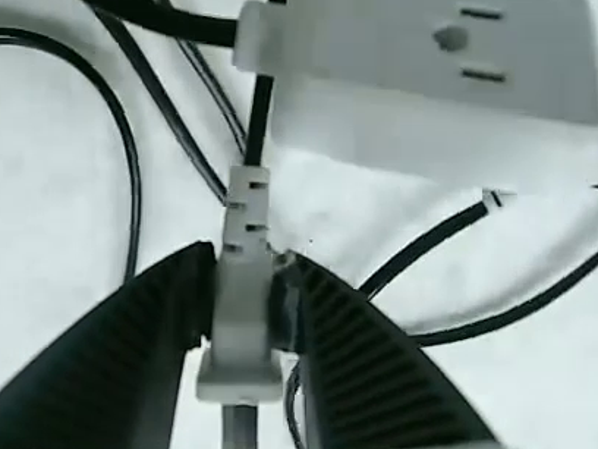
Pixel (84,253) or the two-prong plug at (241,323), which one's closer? the two-prong plug at (241,323)
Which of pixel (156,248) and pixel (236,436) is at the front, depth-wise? pixel (236,436)
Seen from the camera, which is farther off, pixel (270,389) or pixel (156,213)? pixel (156,213)
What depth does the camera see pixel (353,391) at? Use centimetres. around 9.7 centimetres
